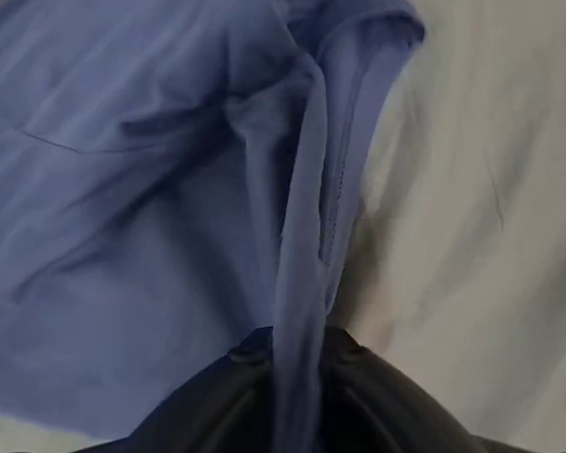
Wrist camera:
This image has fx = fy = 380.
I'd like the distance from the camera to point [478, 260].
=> 127 millimetres.
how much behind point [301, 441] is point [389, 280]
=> 43 millimetres.
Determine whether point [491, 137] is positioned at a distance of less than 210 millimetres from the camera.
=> Yes.
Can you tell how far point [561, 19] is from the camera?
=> 132 millimetres.
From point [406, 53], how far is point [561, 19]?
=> 87 millimetres.
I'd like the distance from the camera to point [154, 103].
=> 156 millimetres.
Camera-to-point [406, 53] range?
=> 147 millimetres.
